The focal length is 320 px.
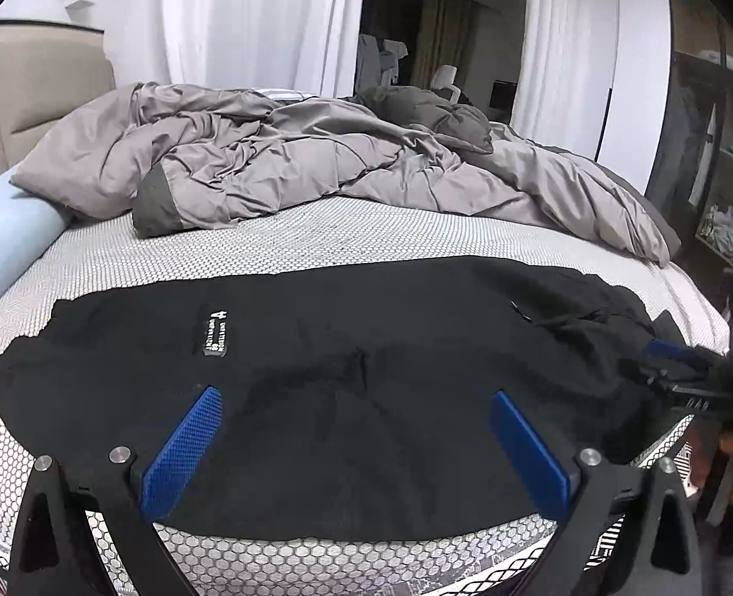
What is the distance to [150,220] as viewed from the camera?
56.9 cm

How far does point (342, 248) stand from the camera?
0.584m

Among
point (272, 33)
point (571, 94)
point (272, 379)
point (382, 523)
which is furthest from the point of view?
point (571, 94)

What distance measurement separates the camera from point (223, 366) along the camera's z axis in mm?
308

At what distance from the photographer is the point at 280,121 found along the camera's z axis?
33.79 inches

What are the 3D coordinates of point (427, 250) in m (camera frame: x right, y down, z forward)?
(0.118, -0.091, 0.607)

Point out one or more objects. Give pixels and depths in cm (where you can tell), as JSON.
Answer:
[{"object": "black pants", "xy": [311, 383]}, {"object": "white honeycomb-patterned mattress", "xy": [311, 232], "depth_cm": 64.1}, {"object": "crumpled grey duvet", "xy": [285, 149], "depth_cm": 76.5}, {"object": "small white label", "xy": [215, 331], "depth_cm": 35.0}]

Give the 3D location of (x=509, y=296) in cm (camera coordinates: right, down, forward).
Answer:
(21.5, -0.2, 44.8)

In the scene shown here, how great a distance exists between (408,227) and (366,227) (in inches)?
3.72

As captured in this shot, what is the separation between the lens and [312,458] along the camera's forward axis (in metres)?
0.236

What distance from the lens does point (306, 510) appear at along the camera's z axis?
201 mm

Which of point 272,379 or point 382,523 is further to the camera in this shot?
point 272,379

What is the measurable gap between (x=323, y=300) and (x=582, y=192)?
763mm

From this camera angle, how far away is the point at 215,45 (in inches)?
59.52

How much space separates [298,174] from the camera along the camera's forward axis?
741 mm

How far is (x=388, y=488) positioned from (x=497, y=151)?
2.897 feet

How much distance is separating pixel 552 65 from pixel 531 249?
3.027 metres

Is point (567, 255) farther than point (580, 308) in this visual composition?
Yes
